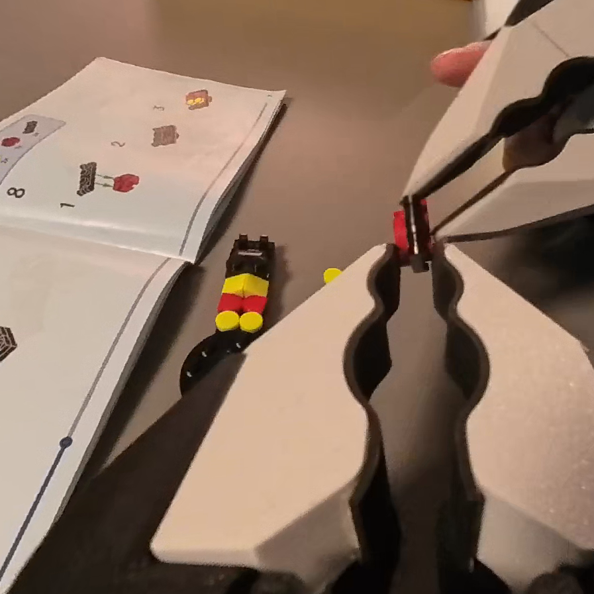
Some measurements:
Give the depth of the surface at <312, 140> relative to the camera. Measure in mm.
289 mm.
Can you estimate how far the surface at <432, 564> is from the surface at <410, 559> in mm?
7 mm.
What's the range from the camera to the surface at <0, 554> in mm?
159 mm.
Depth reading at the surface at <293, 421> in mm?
83 mm.
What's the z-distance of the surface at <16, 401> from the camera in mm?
184 mm.
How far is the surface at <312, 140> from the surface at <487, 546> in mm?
250 mm.
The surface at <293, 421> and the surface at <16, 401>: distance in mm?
129 mm.
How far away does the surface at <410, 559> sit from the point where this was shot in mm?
152 mm.
